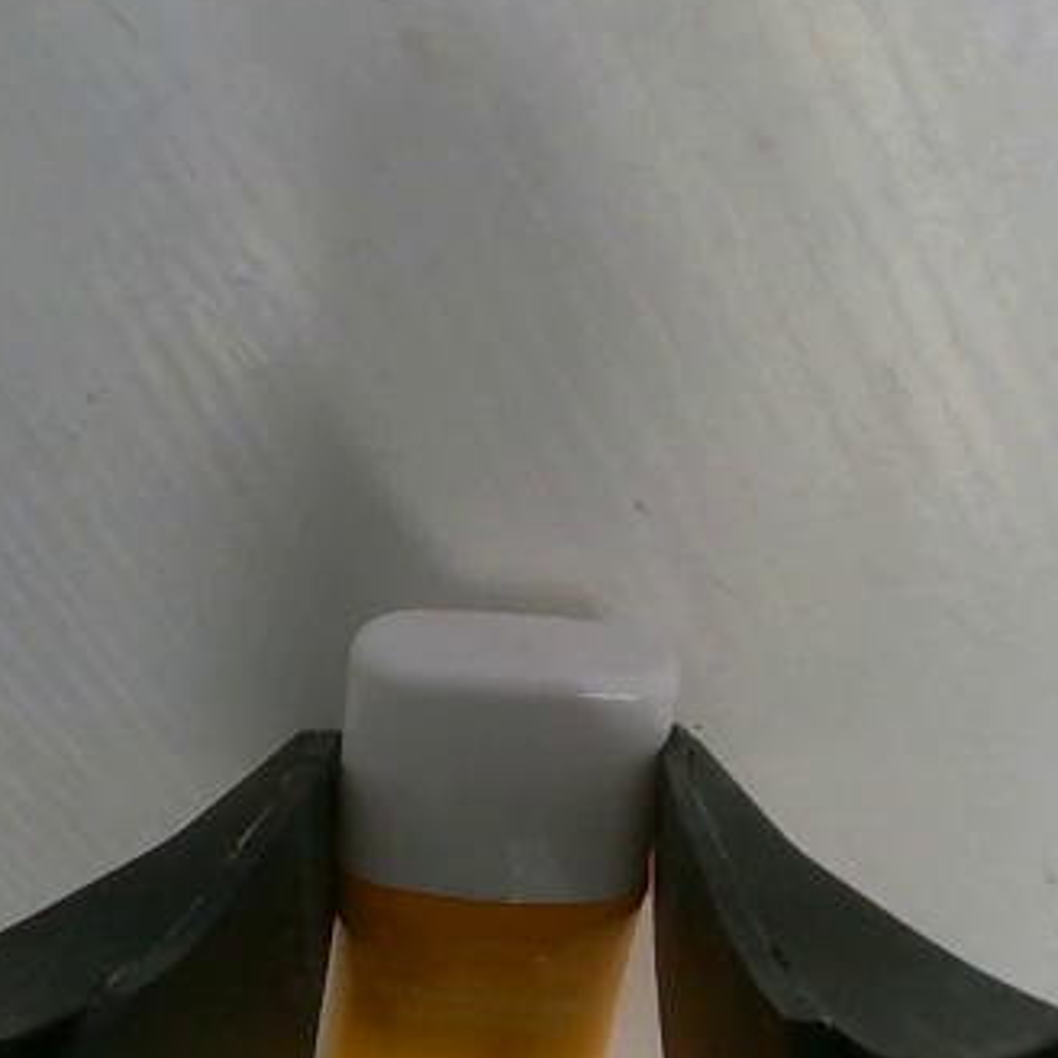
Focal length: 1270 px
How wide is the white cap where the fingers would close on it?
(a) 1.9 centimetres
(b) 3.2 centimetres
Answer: (b)
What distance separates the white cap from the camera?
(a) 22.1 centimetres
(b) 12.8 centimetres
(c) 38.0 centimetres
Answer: (b)
